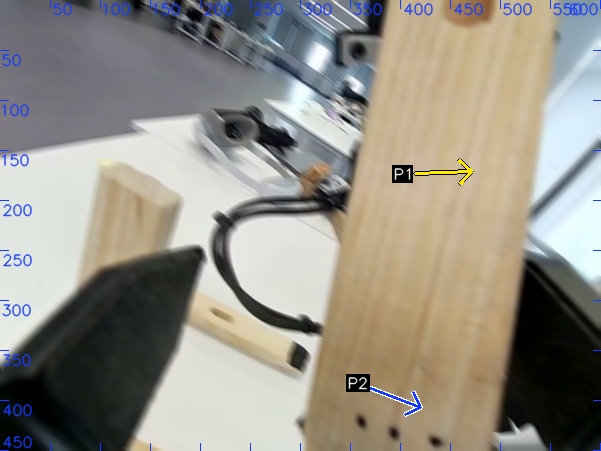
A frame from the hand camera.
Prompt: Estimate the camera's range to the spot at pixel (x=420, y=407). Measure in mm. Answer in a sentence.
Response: It's 66 mm away.

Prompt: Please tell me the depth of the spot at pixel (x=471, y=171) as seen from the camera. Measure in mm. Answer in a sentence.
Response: It's about 66 mm away.

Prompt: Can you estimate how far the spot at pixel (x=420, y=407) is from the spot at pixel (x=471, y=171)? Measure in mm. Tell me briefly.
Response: 56 mm or so.

